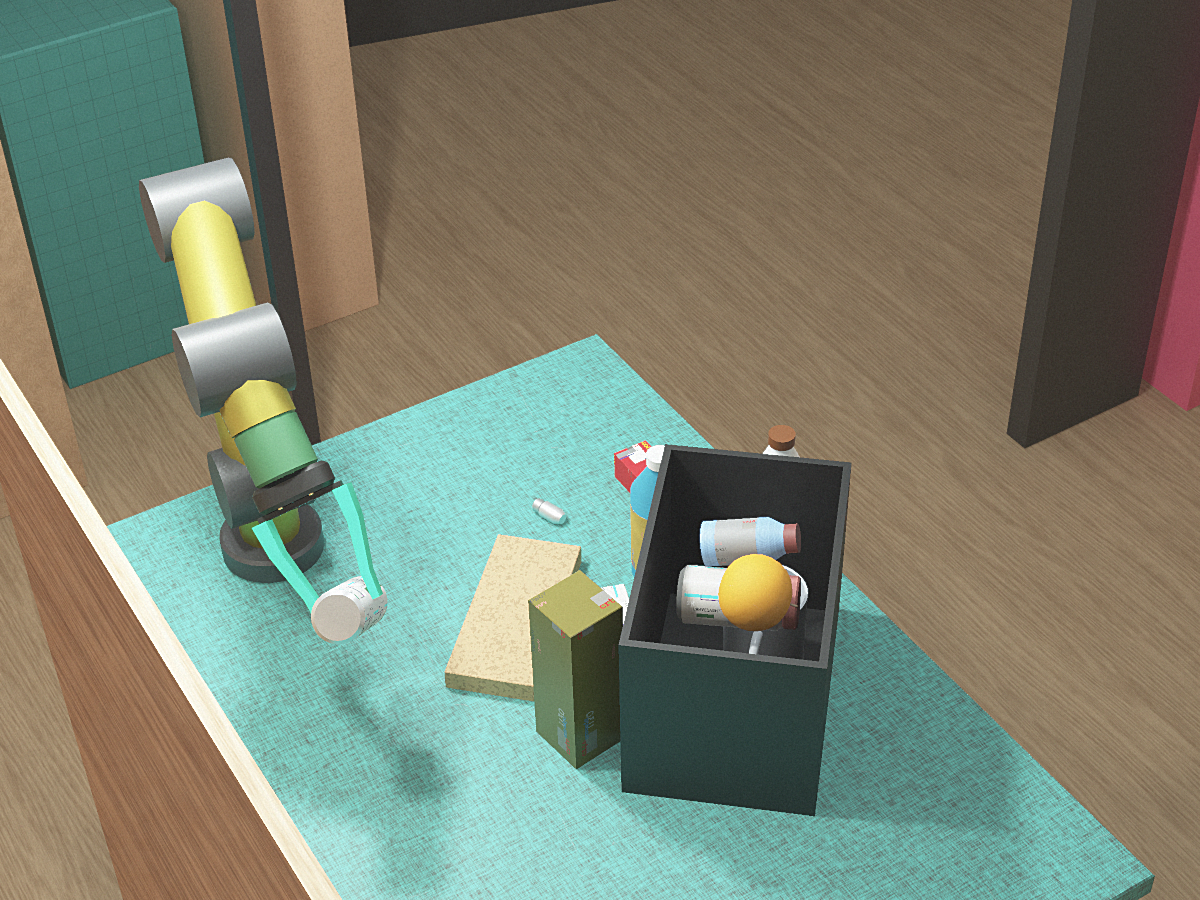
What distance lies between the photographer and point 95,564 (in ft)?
6.070

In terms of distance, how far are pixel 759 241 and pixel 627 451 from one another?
1980 mm

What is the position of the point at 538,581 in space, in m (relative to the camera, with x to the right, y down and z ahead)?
(-0.070, 0.149, 2.230)

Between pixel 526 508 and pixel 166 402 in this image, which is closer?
pixel 526 508

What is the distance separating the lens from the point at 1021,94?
15.494 ft

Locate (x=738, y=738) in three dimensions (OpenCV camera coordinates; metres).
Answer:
(0.137, 0.286, 1.944)

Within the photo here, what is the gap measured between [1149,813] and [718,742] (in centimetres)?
137.5

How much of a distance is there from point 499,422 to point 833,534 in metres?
0.529

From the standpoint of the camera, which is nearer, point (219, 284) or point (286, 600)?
point (219, 284)

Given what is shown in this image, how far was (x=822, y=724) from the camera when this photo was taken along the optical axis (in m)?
1.911

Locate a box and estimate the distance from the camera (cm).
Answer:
(576, 667), 195.6 cm

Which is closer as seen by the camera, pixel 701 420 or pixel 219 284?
pixel 219 284

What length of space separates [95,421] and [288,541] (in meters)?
1.712

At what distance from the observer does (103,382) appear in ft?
12.958

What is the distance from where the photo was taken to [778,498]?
212.1cm

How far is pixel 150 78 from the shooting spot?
11.932 feet

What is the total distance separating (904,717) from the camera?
2.099m

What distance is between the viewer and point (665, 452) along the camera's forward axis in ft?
6.886
